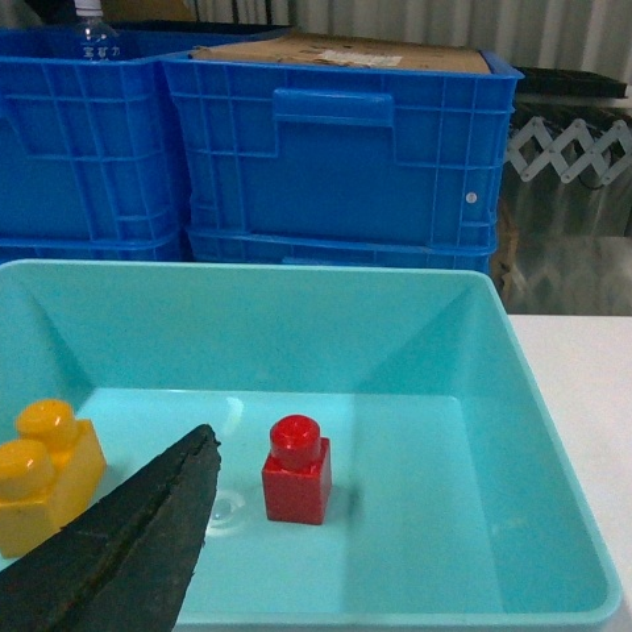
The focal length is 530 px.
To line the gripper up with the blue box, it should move 5.2 cm to the right and 8.6 cm down.
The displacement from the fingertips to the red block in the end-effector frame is 5.7 cm to the left, 12.8 cm down and 11.9 cm forward.
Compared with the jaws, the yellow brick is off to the left.
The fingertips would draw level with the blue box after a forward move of 5.5 cm.
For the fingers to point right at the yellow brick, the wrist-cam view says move down.
